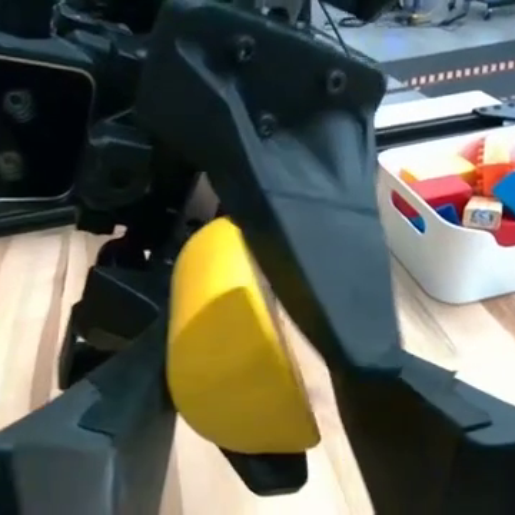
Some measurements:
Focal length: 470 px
Work out how much the end effector should move sideways and vertically to point at the block. The offset is 0.8 centimetres left and 1.6 centimetres up.
How far away from the viewer does the block sit? Roughly 7.8 centimetres from the viewpoint.
